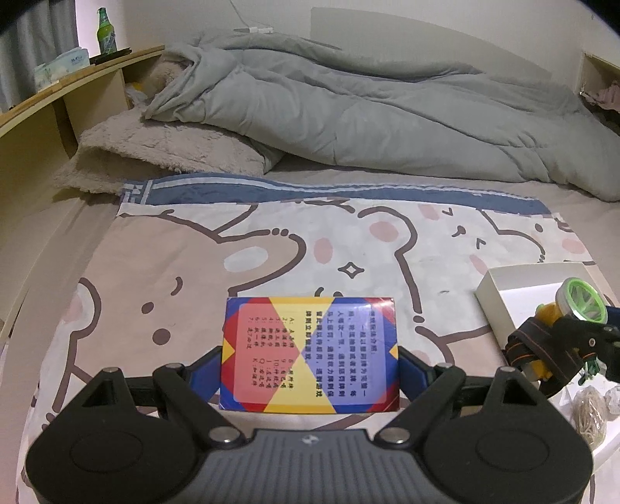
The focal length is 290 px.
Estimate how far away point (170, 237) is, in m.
0.43
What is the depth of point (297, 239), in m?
0.44
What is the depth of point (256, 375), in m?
0.13
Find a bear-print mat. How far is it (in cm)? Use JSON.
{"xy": [271, 264], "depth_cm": 41.6}
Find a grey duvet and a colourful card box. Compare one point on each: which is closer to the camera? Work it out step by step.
Grey duvet: pixel (387, 116), depth ≈ 58.9 cm
Colourful card box: pixel (309, 352), depth ≈ 13.1 cm
Depths: 13.1 < 58.9
Closer: colourful card box
